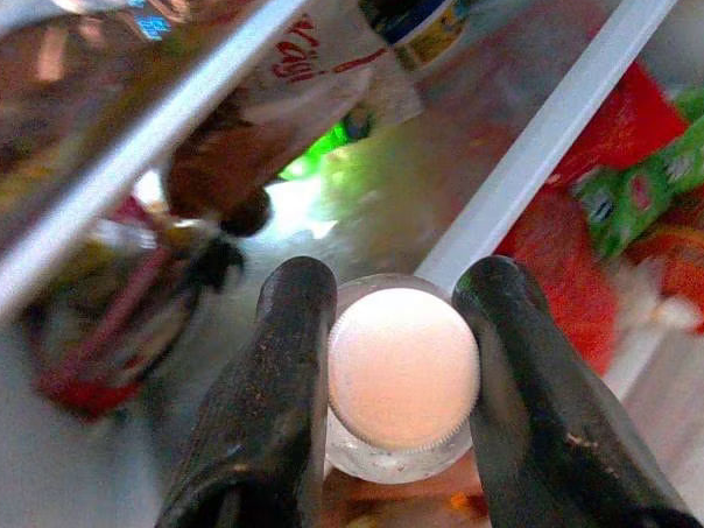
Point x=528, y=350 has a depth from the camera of 7.0 centimeters.
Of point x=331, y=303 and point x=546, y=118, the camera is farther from point x=546, y=118.
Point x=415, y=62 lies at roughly 38.9 centimeters from the camera.
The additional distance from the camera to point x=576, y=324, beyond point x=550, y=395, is 26.3 centimeters.
